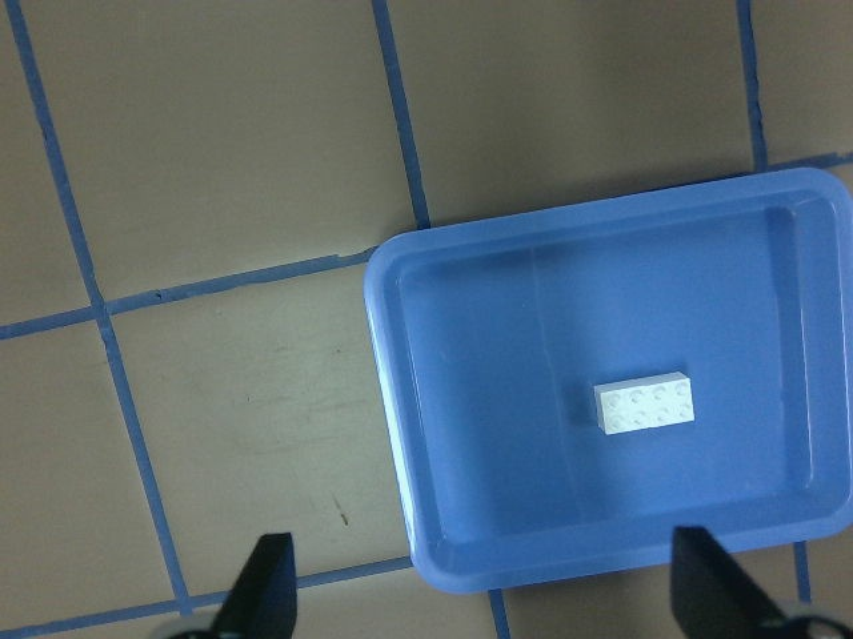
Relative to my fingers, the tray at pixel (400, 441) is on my left.
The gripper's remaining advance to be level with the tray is 274 mm.
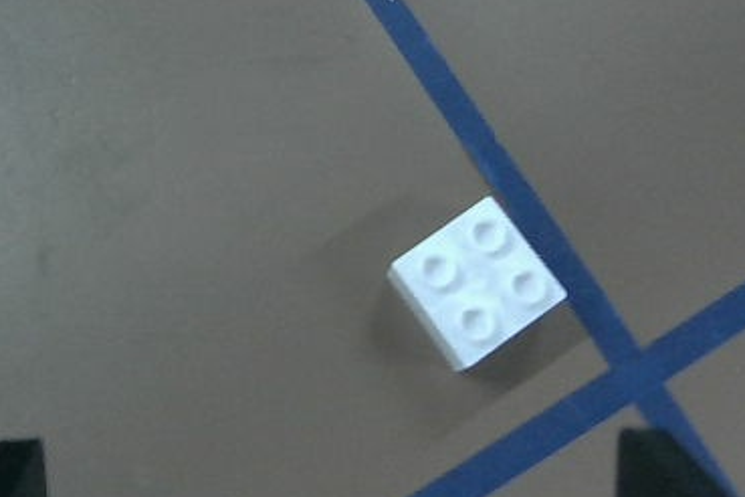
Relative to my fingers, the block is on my right.
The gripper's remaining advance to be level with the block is 79 mm.
